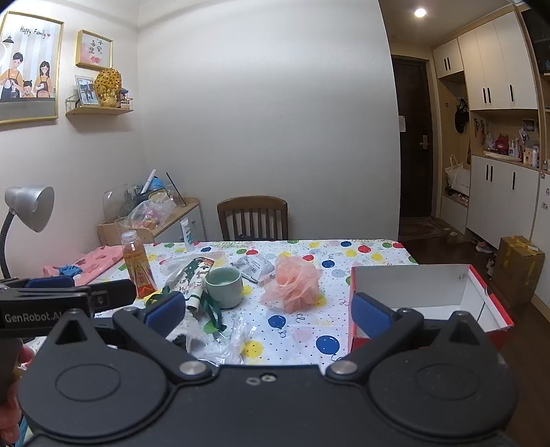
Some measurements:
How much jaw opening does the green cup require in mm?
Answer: 81
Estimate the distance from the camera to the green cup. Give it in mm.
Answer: 545
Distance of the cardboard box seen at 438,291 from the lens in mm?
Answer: 457
